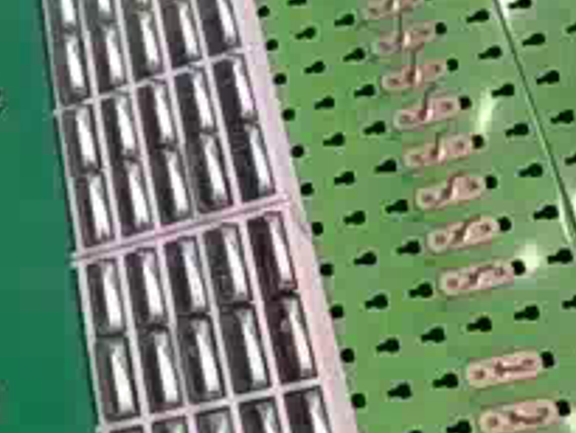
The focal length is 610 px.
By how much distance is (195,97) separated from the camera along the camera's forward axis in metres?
0.609

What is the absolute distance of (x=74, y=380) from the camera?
21.14 inches

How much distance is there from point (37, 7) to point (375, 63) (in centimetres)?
39.4

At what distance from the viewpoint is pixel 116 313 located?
56.3 cm

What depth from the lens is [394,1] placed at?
76.2 centimetres

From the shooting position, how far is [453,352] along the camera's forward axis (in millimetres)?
650

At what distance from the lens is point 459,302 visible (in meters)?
0.661

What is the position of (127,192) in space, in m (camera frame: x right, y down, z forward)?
(-0.159, -0.023, 0.597)

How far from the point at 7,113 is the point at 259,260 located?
0.272m

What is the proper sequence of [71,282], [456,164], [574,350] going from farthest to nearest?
[456,164]
[574,350]
[71,282]

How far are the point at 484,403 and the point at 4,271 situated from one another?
485mm

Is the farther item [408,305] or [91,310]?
[408,305]

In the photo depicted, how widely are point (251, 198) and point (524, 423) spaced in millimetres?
360

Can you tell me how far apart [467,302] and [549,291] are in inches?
3.28

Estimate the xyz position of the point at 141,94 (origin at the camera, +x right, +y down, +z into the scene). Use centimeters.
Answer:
(-15.1, -12.5, 62.5)

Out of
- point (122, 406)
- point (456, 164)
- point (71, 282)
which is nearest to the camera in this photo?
point (122, 406)

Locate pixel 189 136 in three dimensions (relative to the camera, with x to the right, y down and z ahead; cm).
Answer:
(-9.7, -7.8, 59.7)

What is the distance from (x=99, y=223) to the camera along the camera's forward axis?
1.950 ft

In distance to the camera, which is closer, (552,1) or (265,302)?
(265,302)

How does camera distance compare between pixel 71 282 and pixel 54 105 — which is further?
pixel 54 105

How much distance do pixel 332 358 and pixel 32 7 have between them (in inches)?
19.56

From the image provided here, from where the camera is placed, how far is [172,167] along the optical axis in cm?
59.3

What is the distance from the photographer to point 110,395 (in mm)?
545
